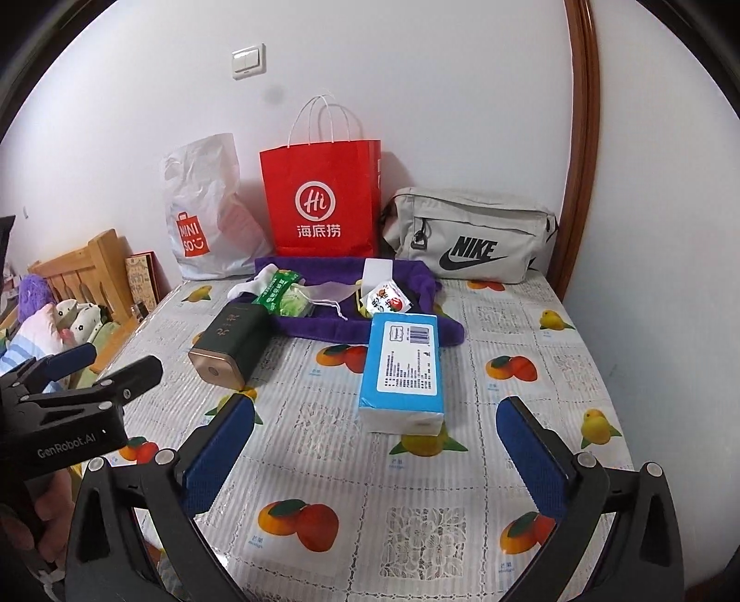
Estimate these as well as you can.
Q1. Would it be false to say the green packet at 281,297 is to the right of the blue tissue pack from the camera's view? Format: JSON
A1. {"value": "yes"}

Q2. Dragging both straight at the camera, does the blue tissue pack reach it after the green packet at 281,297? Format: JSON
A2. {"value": "no"}

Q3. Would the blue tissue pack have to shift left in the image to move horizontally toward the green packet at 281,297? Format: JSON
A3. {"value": "yes"}

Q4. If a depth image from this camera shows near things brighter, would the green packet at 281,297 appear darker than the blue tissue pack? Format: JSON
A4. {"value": "yes"}

